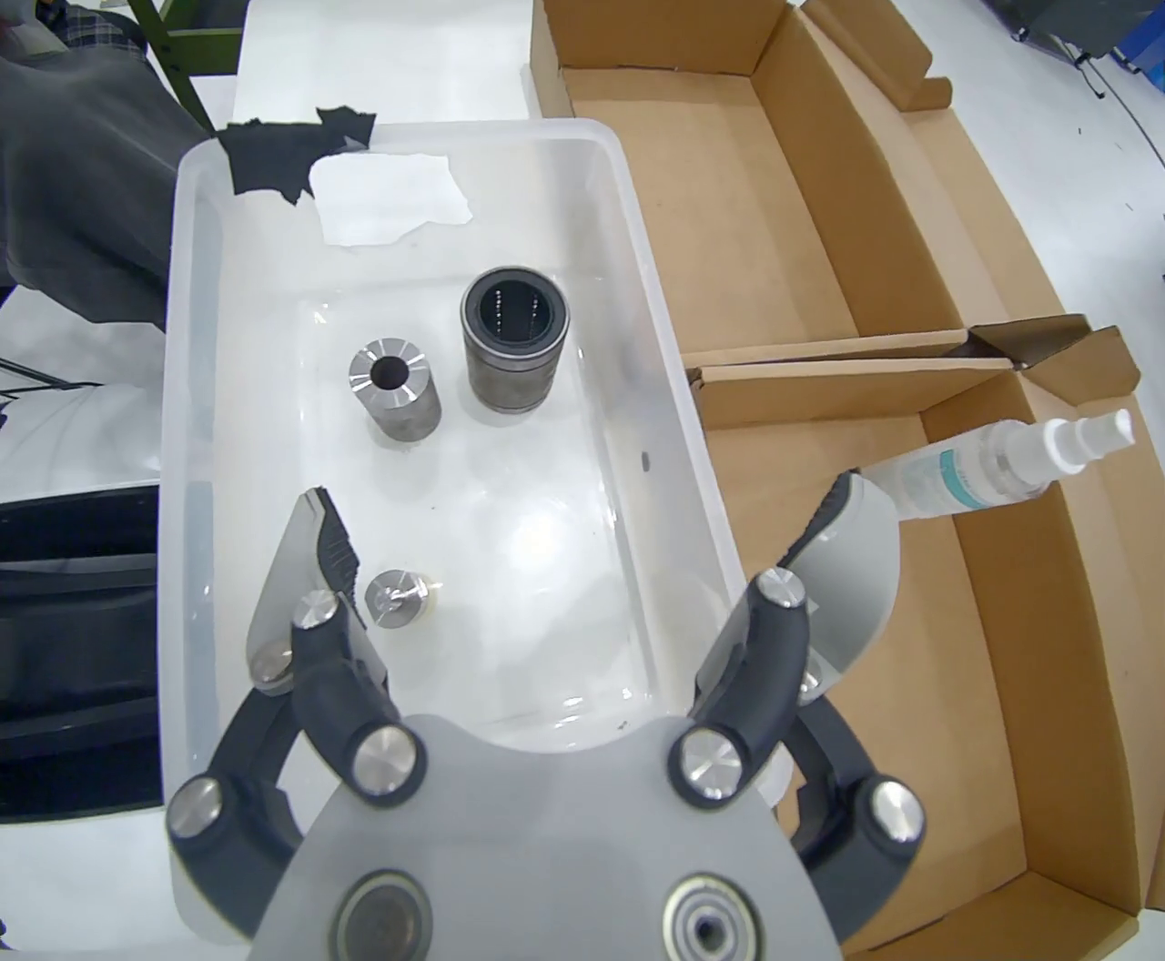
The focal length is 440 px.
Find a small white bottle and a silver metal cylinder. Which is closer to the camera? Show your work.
Small white bottle: pixel (1008, 461), depth ≈ 18.5 cm
Silver metal cylinder: pixel (390, 379), depth ≈ 21.8 cm
Depths: 18.5 < 21.8
Closer to the camera: small white bottle
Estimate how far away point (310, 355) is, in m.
0.259
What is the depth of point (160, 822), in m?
0.350
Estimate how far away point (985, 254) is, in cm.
38.0
